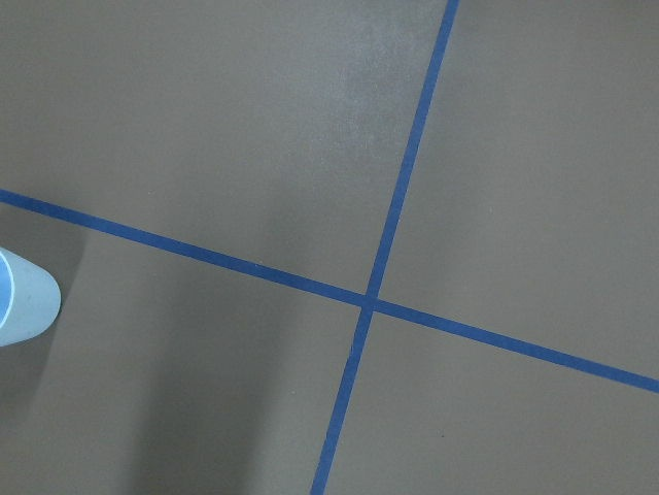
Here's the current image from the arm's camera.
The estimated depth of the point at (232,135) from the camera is 40.2 cm.
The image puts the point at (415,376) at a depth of 38.5 cm.
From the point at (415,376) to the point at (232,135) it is 25.1 cm.
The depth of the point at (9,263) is 29.4 cm.
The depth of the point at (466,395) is 38.6 cm.
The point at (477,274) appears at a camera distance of 40.1 cm.
